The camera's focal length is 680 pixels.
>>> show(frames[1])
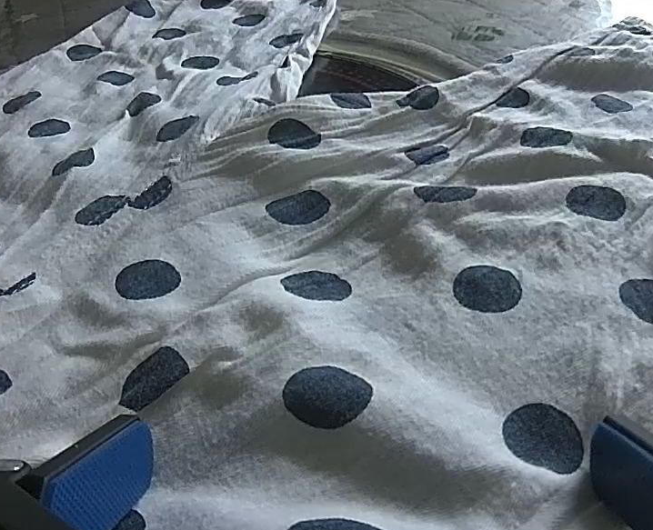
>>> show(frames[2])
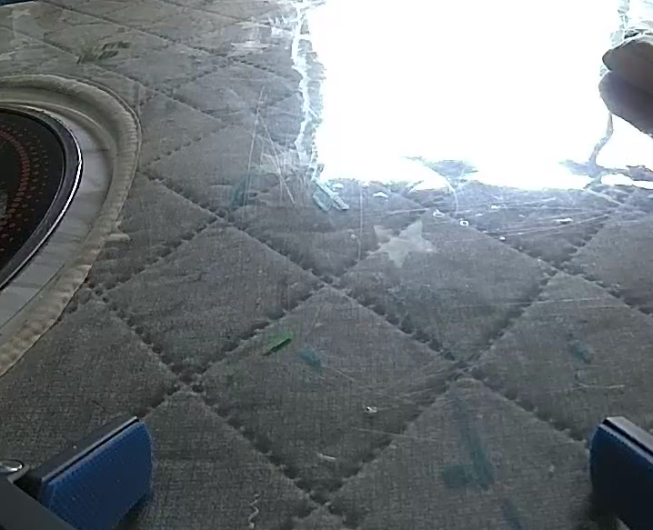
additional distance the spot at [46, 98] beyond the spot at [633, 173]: 0.087 meters
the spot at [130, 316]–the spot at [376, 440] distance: 0.086 meters
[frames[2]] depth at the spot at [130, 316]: 0.201 meters
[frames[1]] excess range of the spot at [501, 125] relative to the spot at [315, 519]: 0.148 meters
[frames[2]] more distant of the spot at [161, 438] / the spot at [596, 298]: the spot at [596, 298]
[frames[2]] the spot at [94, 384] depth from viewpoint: 0.179 meters
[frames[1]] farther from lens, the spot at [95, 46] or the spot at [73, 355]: the spot at [95, 46]
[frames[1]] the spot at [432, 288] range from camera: 0.207 meters
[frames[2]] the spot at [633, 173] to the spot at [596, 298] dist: 0.089 meters
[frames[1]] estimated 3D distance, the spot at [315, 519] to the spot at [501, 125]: 0.204 meters
